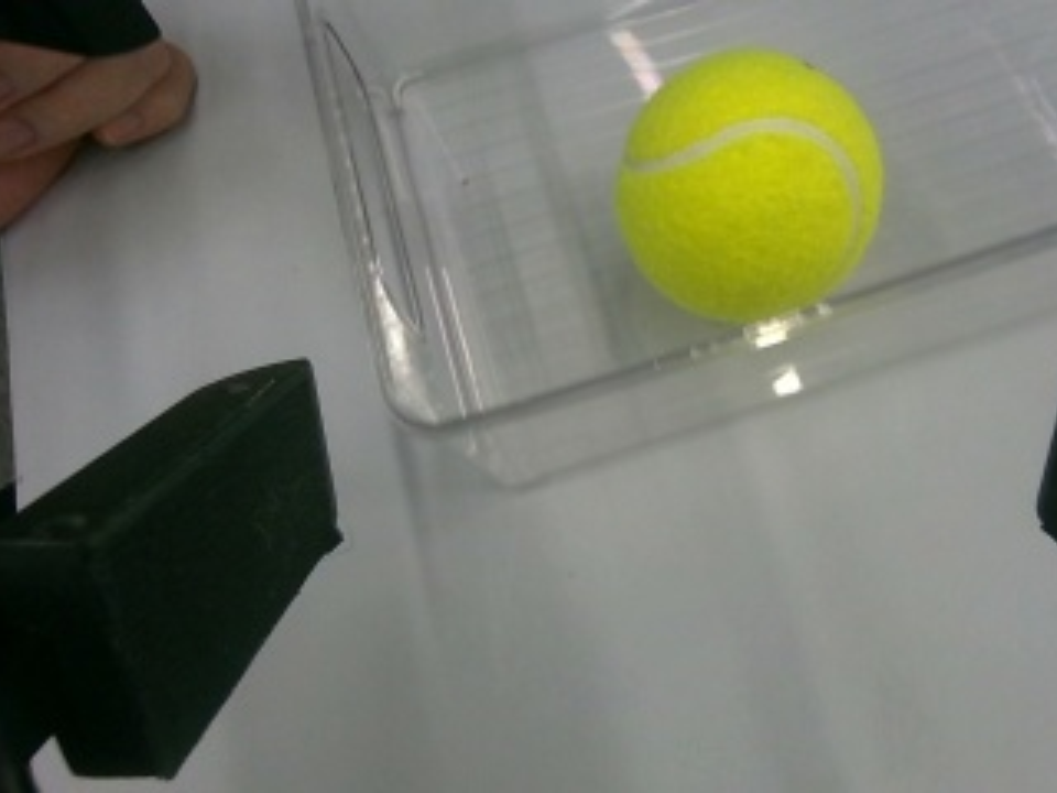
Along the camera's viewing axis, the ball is 165 millimetres out.
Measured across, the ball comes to 65 millimetres.
